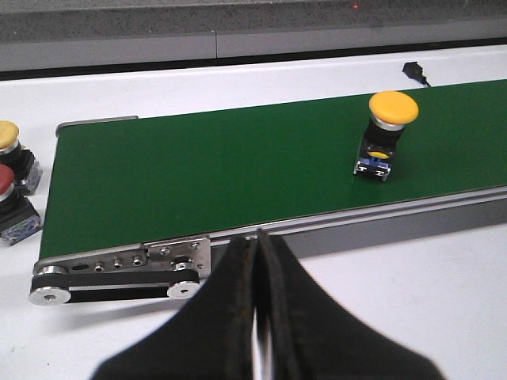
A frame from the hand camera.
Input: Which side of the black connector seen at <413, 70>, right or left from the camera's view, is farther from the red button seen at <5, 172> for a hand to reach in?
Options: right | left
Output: right
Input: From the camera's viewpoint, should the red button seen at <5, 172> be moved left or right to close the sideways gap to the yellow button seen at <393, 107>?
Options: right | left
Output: right
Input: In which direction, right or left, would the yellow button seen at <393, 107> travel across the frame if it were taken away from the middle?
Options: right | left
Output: right
